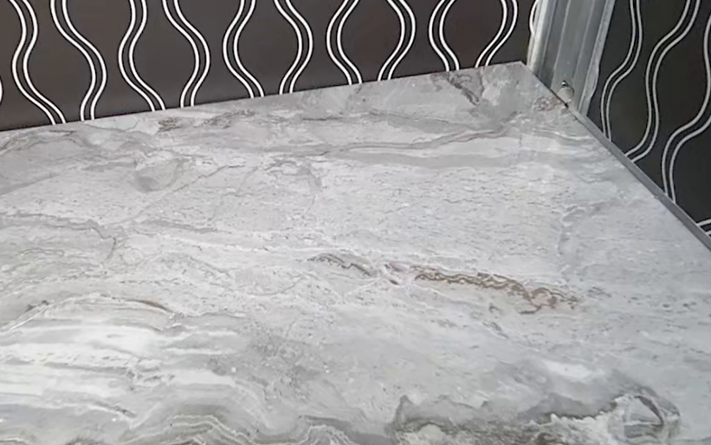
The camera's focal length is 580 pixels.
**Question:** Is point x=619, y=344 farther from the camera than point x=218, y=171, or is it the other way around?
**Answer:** point x=218, y=171

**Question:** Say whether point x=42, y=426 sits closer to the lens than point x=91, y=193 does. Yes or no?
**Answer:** yes

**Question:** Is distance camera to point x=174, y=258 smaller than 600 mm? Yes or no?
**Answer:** yes

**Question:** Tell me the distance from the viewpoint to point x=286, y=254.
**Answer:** 306 mm

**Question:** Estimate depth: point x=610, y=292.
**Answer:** 289 mm

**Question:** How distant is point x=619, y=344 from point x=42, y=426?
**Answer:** 247 mm

